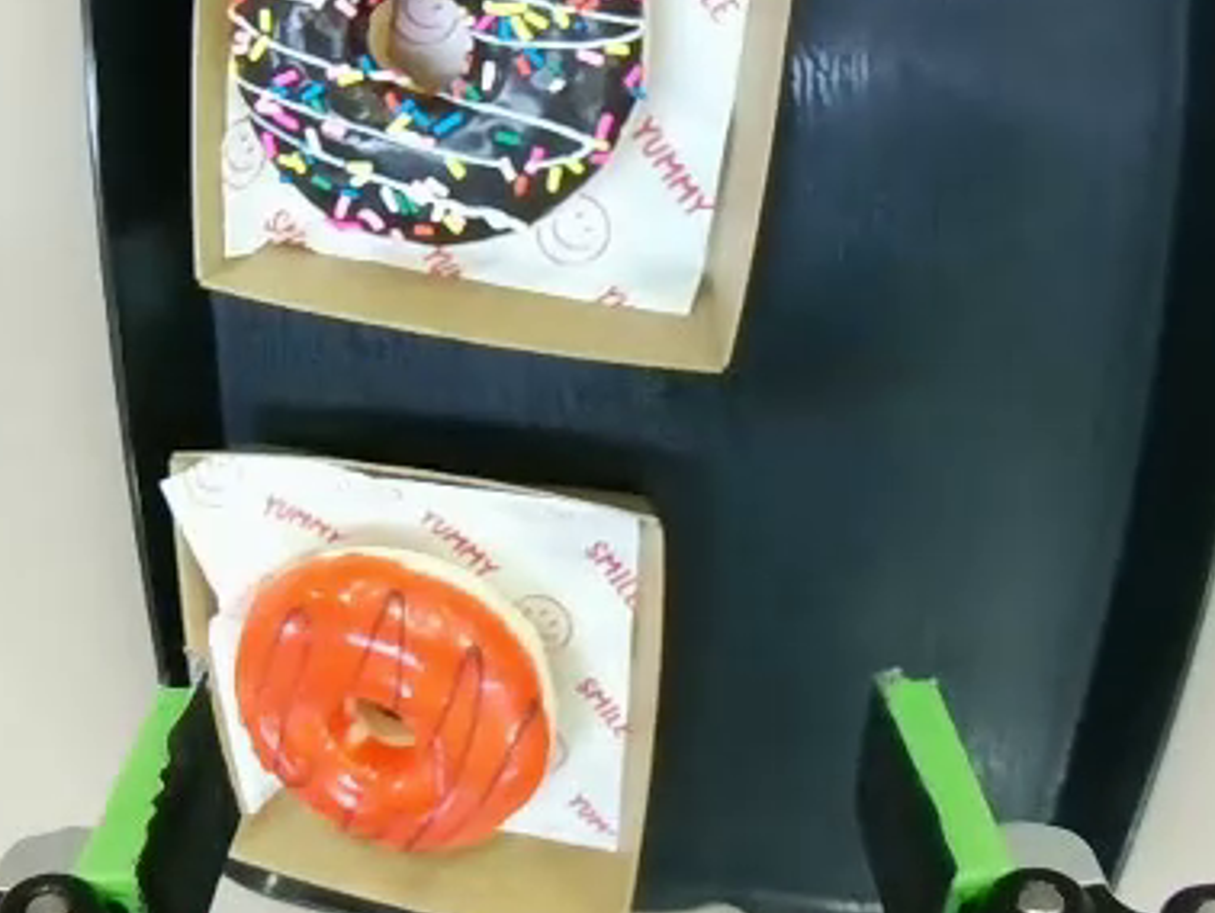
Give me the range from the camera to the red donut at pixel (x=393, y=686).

29.7 cm.

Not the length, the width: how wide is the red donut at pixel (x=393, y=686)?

8.8 cm.

